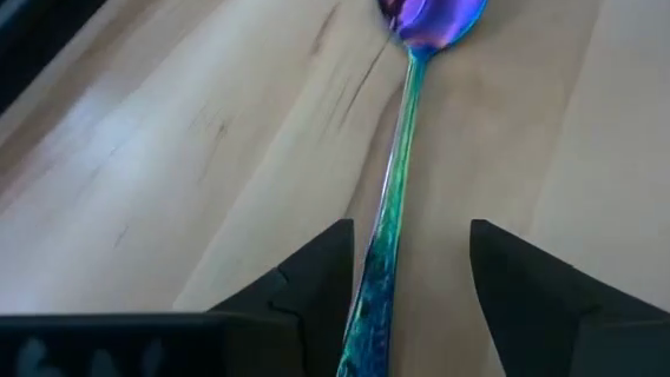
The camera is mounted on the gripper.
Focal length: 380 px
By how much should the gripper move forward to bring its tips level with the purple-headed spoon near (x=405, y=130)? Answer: 3.0 cm
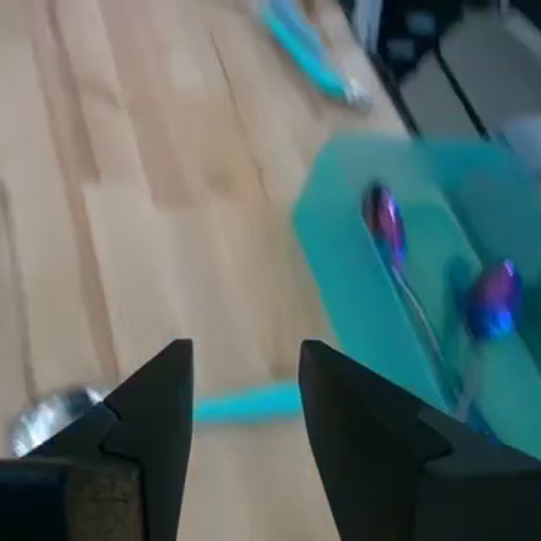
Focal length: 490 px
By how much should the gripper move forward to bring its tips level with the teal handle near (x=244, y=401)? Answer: 13.1 cm
